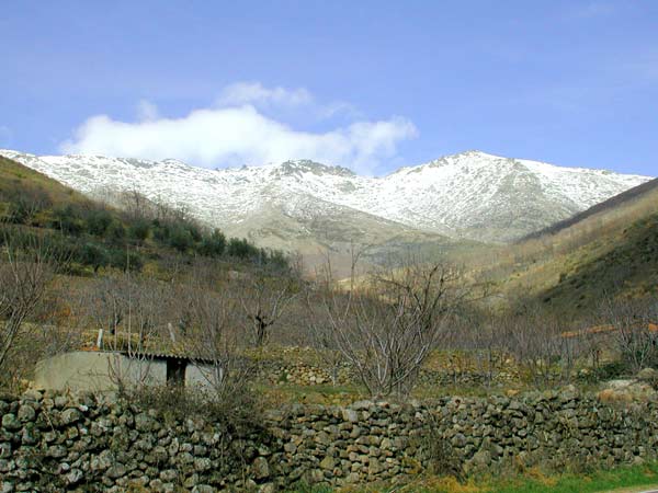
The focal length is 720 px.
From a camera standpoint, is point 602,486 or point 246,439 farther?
point 602,486

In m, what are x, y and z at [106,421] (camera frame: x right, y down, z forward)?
(-3.64, 2.87, 11.77)

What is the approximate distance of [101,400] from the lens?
11.9 metres

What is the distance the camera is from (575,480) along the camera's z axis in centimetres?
1775

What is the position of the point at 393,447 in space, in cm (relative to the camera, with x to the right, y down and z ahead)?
(138, 432, 1542)

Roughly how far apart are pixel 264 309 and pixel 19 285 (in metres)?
23.2

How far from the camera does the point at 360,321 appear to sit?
62.1 feet

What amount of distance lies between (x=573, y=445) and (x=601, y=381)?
51.7 feet

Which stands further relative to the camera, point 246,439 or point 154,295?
point 154,295

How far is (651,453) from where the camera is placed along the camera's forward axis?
20781mm

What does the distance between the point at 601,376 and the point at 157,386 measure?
28969mm

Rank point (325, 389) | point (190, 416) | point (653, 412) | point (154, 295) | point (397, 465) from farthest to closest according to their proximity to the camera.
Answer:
point (154, 295) → point (325, 389) → point (653, 412) → point (397, 465) → point (190, 416)

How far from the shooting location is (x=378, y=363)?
715 inches

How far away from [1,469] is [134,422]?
7.38 ft

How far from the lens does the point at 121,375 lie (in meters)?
16.6

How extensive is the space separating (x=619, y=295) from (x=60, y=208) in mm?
56608

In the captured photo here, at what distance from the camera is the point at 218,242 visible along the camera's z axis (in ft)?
260

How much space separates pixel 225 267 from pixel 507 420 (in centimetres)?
4302

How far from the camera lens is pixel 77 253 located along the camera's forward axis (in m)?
51.1

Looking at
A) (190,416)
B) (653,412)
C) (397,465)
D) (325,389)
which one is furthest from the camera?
(325,389)

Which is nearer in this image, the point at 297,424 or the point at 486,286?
the point at 297,424

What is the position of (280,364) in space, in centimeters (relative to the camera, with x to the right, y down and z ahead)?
(-209, 504, 3070)

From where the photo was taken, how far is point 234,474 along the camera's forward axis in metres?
13.1
